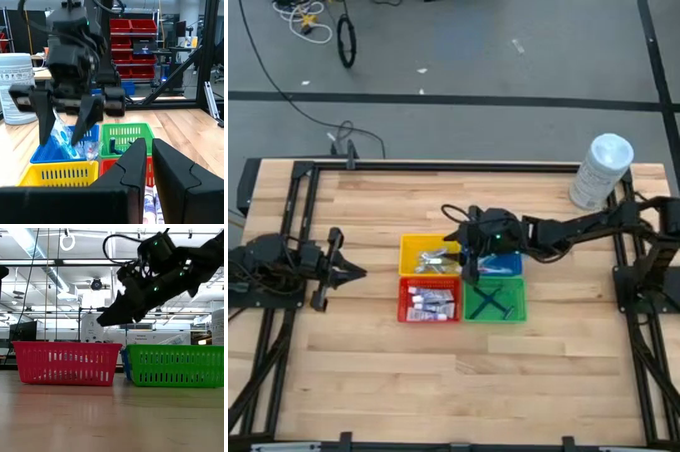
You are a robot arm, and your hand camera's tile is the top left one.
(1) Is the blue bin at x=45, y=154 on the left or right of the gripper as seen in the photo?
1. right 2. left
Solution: 2.
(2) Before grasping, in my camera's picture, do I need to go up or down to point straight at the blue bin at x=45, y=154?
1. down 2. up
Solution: 1.
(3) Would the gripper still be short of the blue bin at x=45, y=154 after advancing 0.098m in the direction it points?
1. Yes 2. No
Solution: 1.
